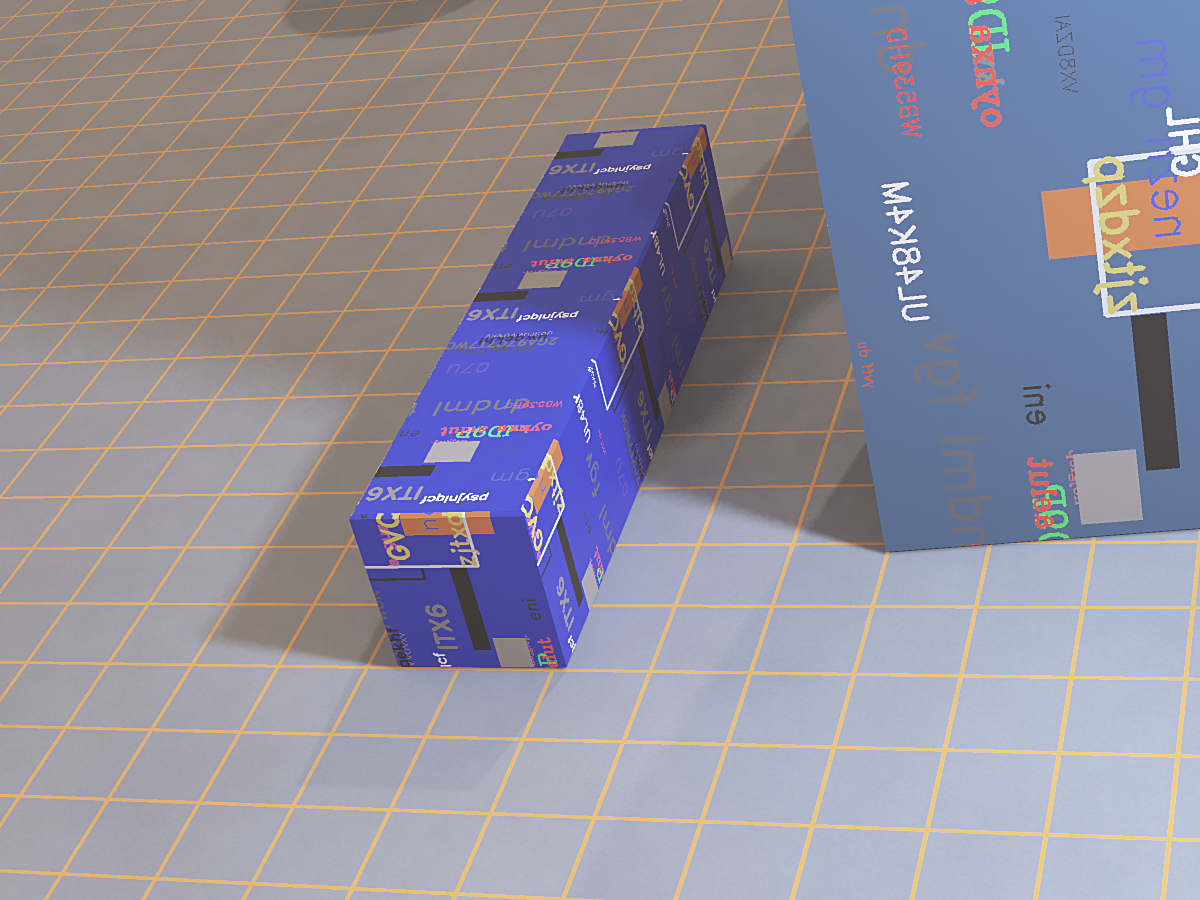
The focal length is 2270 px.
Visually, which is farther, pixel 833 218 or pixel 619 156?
pixel 619 156

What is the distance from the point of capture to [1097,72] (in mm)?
423

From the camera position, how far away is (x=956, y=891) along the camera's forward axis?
0.408 metres

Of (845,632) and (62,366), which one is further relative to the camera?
(62,366)

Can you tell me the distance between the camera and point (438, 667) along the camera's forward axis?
496mm

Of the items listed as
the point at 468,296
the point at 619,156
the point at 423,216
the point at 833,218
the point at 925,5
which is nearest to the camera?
the point at 925,5

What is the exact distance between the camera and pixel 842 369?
561 millimetres

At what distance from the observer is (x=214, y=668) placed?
0.513 meters

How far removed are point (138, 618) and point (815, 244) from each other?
0.209 m

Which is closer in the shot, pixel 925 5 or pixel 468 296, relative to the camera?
pixel 925 5

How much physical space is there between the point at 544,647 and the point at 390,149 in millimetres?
286

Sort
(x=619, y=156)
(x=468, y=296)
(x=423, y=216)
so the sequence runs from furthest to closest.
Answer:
(x=423, y=216) → (x=468, y=296) → (x=619, y=156)

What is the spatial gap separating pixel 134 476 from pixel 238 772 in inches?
5.29

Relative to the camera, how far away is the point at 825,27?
426 mm

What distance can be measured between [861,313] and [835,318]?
12.1 cm

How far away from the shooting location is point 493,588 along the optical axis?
47.7cm

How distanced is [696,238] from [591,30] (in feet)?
0.685

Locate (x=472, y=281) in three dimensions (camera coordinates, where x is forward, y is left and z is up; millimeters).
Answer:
(641, 36, 48)

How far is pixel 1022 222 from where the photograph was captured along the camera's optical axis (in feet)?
1.454

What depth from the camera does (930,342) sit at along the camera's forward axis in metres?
0.462

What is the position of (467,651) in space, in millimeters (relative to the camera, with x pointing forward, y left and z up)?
(490, 29, -43)

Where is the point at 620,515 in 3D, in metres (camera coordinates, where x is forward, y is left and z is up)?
(0.521, -0.005, -0.015)

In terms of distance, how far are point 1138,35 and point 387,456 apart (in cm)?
18.1
